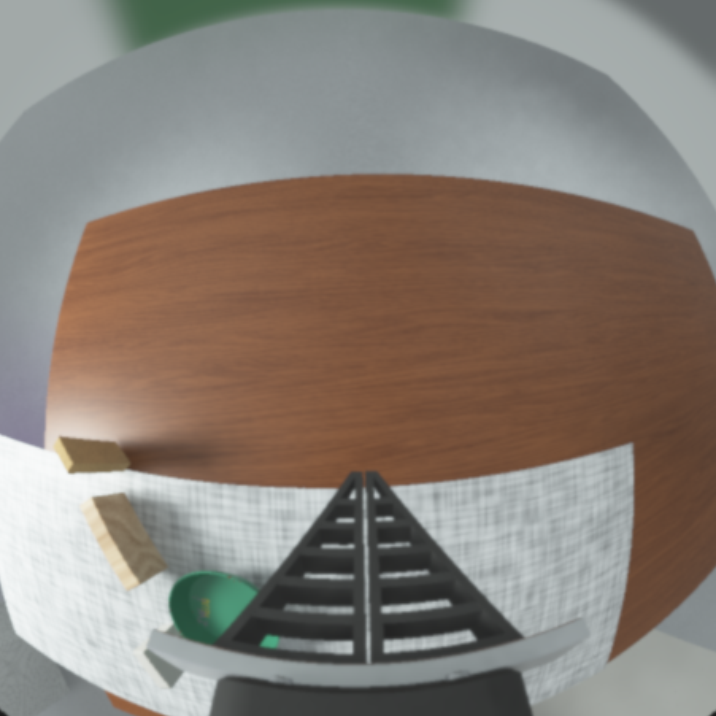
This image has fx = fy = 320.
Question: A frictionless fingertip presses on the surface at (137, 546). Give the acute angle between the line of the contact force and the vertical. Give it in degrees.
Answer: 90

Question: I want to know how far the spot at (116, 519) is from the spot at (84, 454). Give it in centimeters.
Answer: 5.1

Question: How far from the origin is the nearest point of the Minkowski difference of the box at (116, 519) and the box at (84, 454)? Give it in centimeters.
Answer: 1.6

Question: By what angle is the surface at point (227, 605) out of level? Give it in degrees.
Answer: 0

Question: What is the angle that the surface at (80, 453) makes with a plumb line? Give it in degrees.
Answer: 0

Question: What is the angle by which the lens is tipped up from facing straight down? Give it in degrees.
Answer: 15

